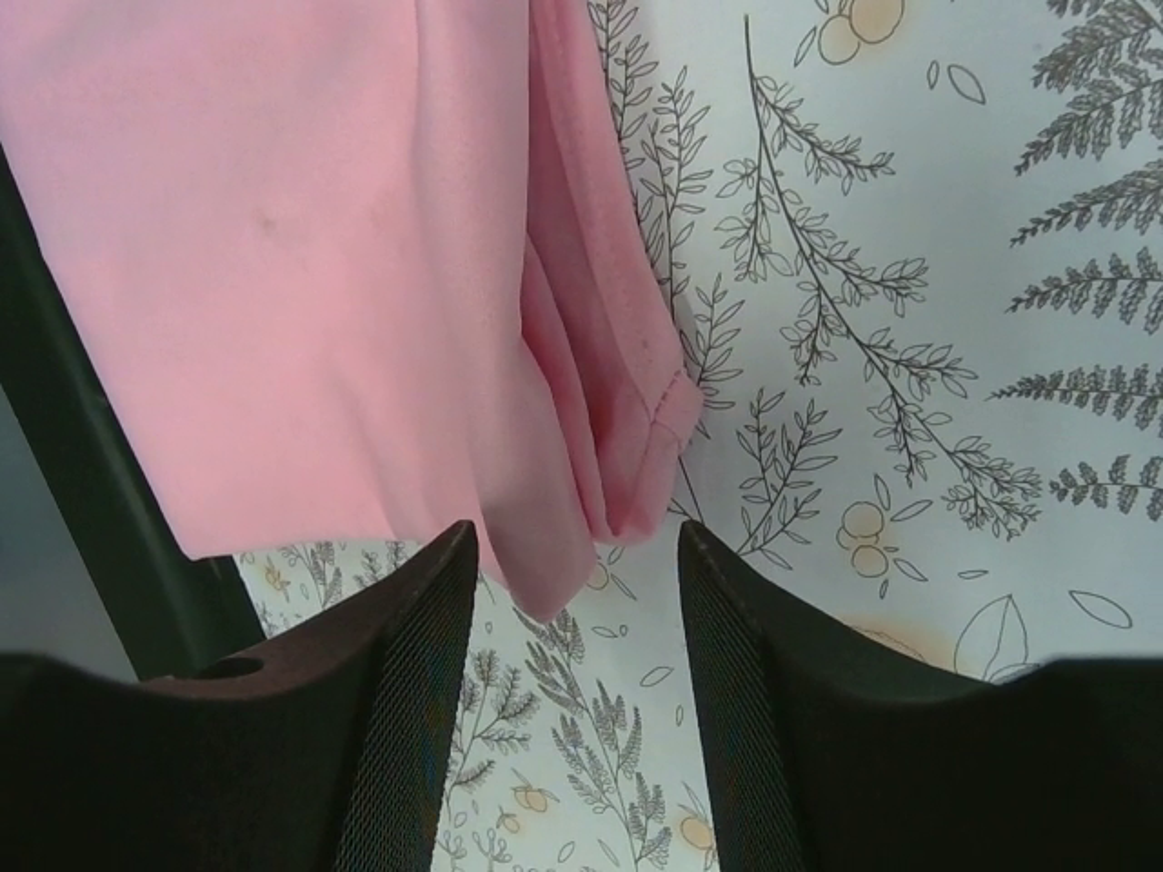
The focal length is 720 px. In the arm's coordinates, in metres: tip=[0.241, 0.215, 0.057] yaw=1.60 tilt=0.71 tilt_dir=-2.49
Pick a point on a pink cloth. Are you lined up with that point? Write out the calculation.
Pink cloth: pixel (337, 227)
Spot straight below the gripper: (588, 525)
Gap right in the image ≈ -0.070 m
Gap up in the image ≈ 0.060 m
Image right, in the arm's axes = (cos(yaw), sin(yaw)) = (cos(1.60), sin(1.60)) = (-0.029, 1.000)
Image up, in the arm's axes = (-sin(yaw), cos(yaw)) = (-1.000, -0.029)
Move = gap right × image right + gap up × image up = -0.070 × (-0.029, 1.000) + 0.060 × (-1.000, -0.029) = (-0.058, -0.072) m
Target = tip + move = (0.241, 0.215) + (-0.058, -0.072) = (0.183, 0.143) m
Distance to move = √((-0.058)² + (-0.072)²) = 0.092 m
Lined up (within 0.02 m)? 0.092 ≥ 0.02, so no
